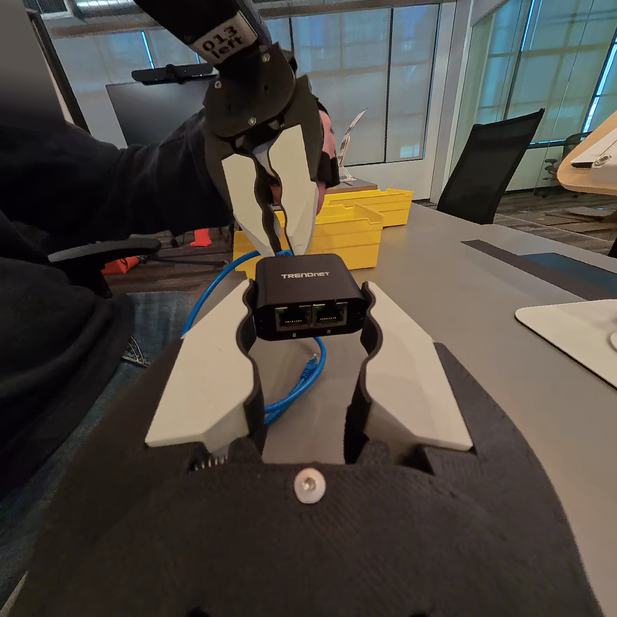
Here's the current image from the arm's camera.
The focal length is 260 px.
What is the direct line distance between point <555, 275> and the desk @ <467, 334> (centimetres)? Approx. 26.4 centimetres
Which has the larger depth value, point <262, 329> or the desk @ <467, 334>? The desk @ <467, 334>
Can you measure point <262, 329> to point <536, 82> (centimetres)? Approx. 663.7 centimetres
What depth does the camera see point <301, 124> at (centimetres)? Approx. 17.8 centimetres
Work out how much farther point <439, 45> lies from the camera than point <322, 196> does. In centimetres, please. Approx. 375.2 centimetres
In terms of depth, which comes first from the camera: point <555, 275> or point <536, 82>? Point <555, 275>
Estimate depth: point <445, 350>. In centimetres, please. Approx. 8.8 centimetres
